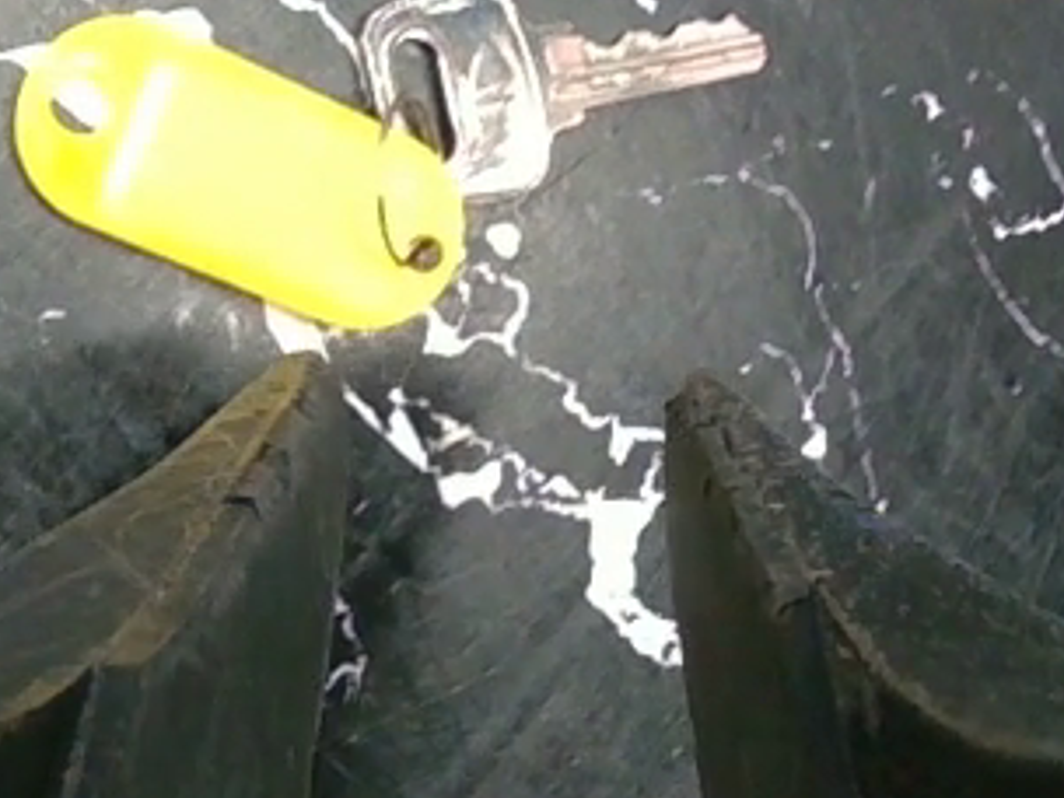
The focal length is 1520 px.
- As the camera sees it, on which side, right or left, is the yellow tag seen at column 183, row 148 free to be touched without a sideways swipe also catching the silver key seen at column 512, row 78?
= left
- If the yellow tag seen at column 183, row 148 were pushed a little toward the left edge of the frame, would it get farther from the centre?
= yes
